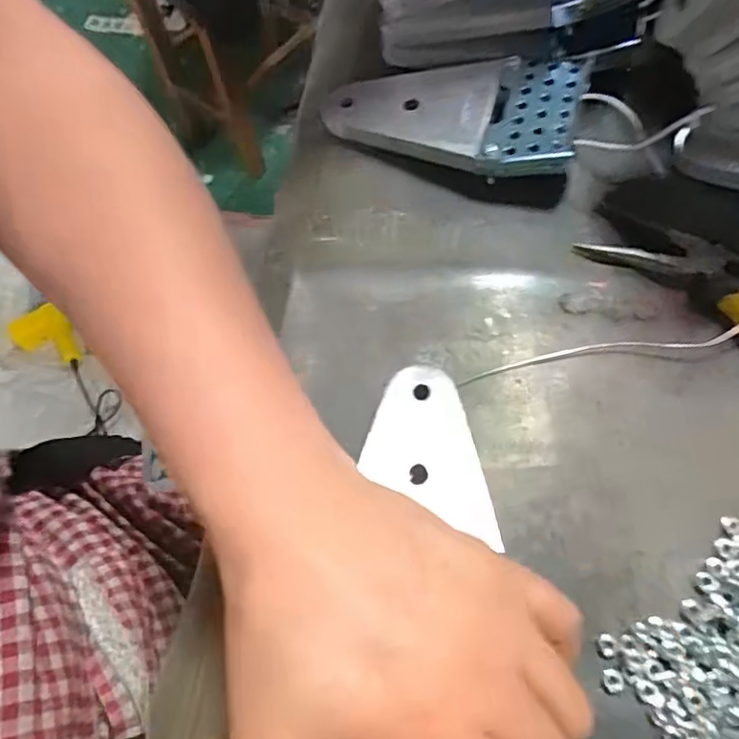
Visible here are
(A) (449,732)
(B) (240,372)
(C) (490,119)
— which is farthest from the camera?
(C) (490,119)

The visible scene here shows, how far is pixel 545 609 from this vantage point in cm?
18.3

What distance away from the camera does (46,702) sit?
215mm

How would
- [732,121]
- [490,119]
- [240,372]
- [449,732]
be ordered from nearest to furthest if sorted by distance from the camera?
[449,732] → [240,372] → [732,121] → [490,119]

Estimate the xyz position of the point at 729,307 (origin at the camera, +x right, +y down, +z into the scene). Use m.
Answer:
(0.159, -0.027, 0.256)

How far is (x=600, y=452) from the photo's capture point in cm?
24.3

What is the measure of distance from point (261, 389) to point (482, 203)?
0.552 ft

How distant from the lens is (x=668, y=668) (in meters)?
0.206

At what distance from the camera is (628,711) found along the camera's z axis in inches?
8.03

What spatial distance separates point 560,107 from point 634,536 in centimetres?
20.3

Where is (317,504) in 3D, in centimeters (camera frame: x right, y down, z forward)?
(-1.6, 4.1, 18.0)

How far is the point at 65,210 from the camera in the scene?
0.672 feet

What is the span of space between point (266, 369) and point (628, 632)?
163 mm

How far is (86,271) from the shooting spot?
0.675 ft

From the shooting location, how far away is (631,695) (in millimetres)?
205

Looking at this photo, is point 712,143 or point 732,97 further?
point 712,143

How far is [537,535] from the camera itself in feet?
0.752

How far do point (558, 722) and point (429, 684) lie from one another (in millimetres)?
44

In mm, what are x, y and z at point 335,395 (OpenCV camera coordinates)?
(-15, 11, 255)

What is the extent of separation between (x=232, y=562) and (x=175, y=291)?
0.088m

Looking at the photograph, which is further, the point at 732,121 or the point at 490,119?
the point at 490,119

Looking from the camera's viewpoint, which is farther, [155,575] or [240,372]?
[155,575]

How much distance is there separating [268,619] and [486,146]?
0.229 metres
